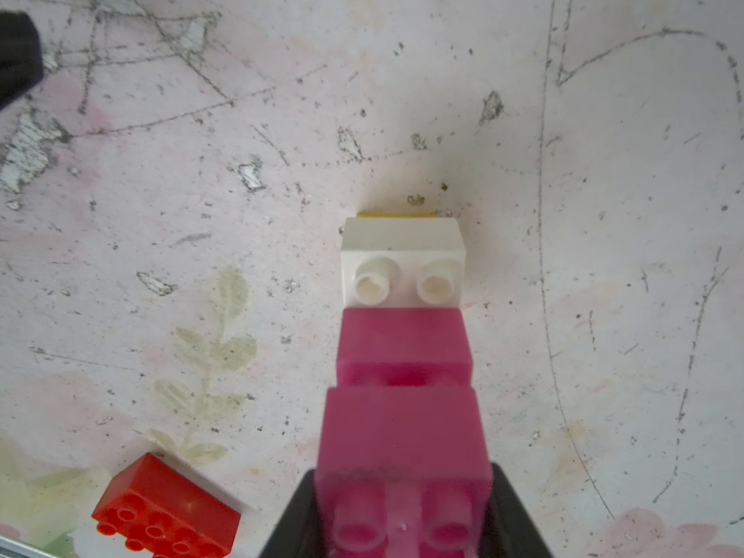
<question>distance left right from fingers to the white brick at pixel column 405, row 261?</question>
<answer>2 millimetres right.</answer>
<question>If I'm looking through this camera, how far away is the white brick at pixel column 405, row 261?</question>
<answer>110 millimetres.</answer>
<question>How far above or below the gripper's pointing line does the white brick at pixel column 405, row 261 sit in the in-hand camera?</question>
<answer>35 millimetres up.</answer>
